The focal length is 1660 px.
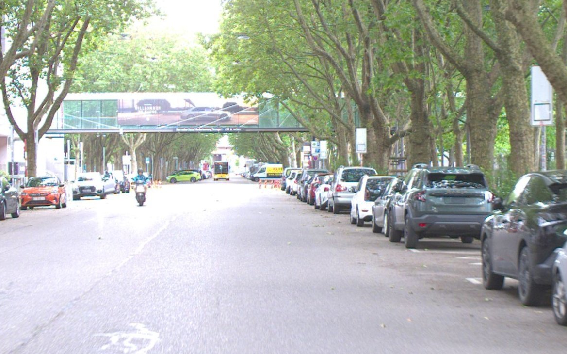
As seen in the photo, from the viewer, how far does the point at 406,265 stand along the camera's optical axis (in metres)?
28.3

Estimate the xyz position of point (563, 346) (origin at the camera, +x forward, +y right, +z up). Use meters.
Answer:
(15.96, 2.68, -1.61)

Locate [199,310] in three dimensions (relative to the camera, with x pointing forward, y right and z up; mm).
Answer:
(18925, -956, -1508)

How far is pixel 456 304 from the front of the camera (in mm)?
20561

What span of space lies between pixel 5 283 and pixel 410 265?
768cm

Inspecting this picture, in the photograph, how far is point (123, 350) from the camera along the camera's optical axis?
47.7 feet

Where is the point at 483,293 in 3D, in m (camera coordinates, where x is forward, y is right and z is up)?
(22.15, 2.66, -1.54)

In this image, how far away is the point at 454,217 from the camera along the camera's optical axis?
32.7m

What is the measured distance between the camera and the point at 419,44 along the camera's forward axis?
56.5 meters

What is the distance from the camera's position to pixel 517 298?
2128 centimetres

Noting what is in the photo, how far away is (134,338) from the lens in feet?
51.2

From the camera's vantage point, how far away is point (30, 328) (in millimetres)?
16309

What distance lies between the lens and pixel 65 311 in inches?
721

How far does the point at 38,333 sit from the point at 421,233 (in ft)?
59.7
